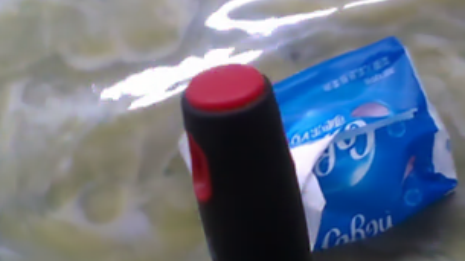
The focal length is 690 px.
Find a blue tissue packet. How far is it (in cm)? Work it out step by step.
Location: (357, 110)
Edge pixels: (331, 60), (392, 225)
Size in the image = sqrt((392 - 331)^2 + (225 - 60)^2) = 176 px
Physical size: about 10.4 cm
Depth = focal length * physical size / size in the image = 690 * 10.4 / 176 = 40.8 cm
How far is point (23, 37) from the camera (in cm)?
46.9
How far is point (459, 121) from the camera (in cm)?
43.3
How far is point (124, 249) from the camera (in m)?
0.433
